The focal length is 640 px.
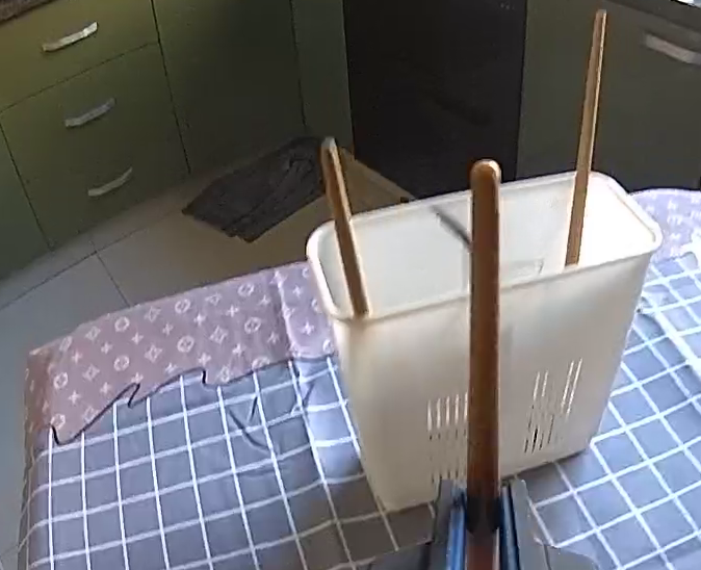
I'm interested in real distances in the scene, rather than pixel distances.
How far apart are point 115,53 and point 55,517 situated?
1.444m

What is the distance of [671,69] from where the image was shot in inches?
33.08

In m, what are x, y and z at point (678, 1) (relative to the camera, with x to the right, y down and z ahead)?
(0.447, -0.424, 0.770)

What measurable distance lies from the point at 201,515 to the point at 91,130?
1.495 metres

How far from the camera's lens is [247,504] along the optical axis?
1.170 ft

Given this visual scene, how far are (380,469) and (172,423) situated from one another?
0.548 ft

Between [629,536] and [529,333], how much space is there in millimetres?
146

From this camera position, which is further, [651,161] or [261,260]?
[261,260]

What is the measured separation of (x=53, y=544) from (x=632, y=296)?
36.1cm

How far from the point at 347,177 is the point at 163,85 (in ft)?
1.998

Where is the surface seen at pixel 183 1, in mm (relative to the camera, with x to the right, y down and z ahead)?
(-468, -746, 1546)

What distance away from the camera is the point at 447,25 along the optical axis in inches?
48.80

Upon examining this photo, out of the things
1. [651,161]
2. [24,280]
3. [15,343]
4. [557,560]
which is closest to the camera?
[557,560]

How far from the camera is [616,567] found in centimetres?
29.3

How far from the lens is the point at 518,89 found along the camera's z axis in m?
1.157

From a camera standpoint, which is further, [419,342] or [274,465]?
[274,465]

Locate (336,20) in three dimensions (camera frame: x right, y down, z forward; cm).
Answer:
(-6.0, -69.0, 158.0)

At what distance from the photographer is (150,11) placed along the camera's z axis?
151.2cm

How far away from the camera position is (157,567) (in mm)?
332

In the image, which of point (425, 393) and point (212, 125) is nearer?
point (425, 393)

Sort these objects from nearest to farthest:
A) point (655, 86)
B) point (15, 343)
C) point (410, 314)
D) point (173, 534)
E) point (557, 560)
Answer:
point (557, 560) < point (410, 314) < point (173, 534) < point (655, 86) < point (15, 343)

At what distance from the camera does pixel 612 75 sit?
94.6cm

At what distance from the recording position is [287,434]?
0.391 meters
